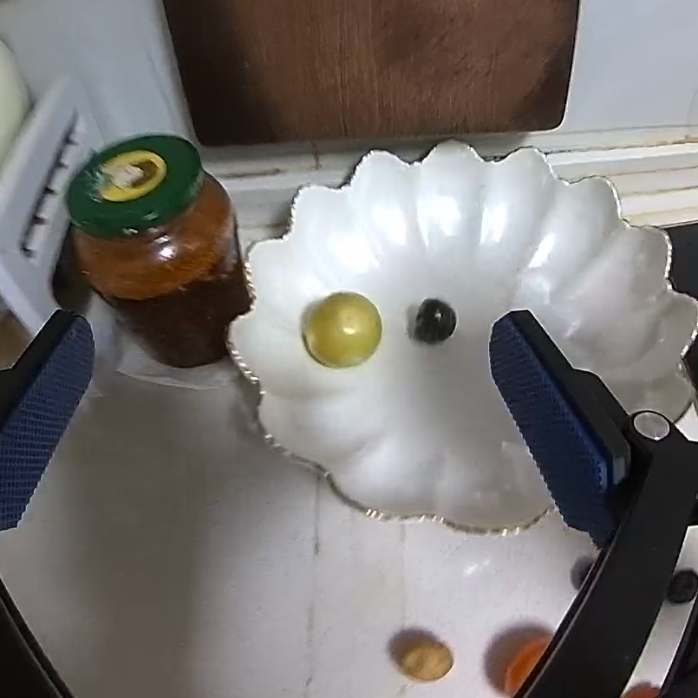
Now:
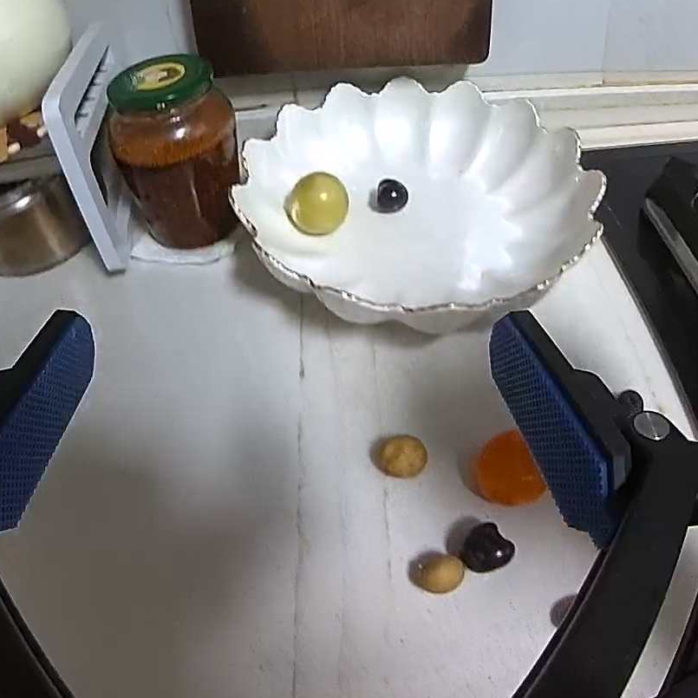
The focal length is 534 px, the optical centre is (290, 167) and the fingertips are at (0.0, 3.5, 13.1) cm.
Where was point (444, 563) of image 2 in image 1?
out of view
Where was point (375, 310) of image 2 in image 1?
[404, 490]
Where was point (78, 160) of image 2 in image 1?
[29, 299]
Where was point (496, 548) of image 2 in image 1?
out of view
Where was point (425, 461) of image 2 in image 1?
[450, 668]
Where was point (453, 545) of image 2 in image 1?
out of view
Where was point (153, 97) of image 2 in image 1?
[120, 218]
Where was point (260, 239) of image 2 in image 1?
[266, 395]
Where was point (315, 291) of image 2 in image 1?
[329, 462]
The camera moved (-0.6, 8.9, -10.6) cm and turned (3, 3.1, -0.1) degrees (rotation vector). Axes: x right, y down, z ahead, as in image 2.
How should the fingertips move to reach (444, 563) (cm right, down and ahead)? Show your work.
In image 1: out of view, so can't triangulate
Depth by eye ≈ 20.4 cm
Right of the camera ≈ 7.7 cm
Down from the camera ≈ 19.7 cm
From the fingertips = (right, down, depth) - fingertips = (7.7, 19.7, 20.4) - (0.0, 3.5, 13.1) = (7.7, 16.2, 7.3) cm
Between the fingers? no
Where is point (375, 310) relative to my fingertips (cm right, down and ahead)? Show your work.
In image 1: (404, 490)
Lens distortion: too large to triangulate
Depth by eye ≈ 30.3 cm
Right of the camera ≈ 5.0 cm
Down from the camera ≈ 8.4 cm
From the fingertips = (right, down, depth) - fingertips = (5.0, 8.4, 30.3) - (0.0, 3.5, 13.1) = (5.0, 4.9, 17.2) cm
Between the fingers? no
